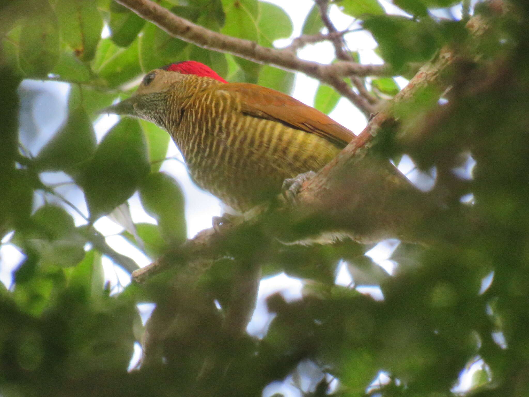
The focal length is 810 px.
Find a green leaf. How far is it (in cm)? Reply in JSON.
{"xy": [115, 168], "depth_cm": 49.1}
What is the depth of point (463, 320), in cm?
43.3
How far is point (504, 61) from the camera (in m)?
0.424
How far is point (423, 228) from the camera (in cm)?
43.2
